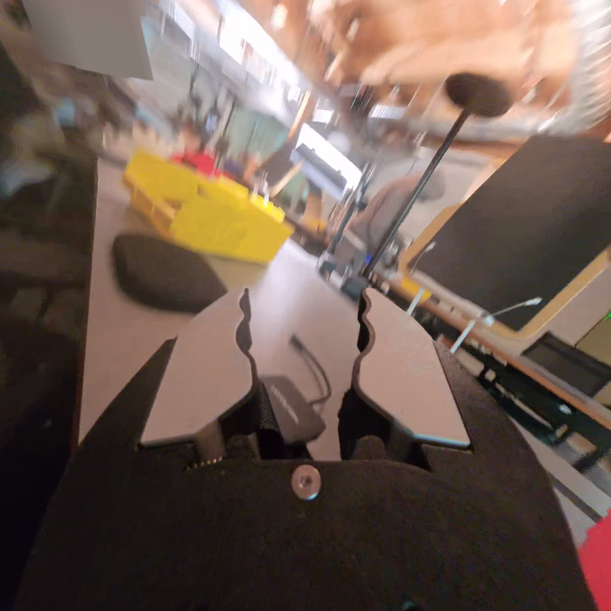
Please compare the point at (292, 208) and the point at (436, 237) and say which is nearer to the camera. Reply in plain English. The point at (436, 237).
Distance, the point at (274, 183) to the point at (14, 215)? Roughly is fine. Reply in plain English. It's about 3 feet.
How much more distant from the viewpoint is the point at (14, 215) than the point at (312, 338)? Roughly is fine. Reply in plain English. 1 foot more distance.
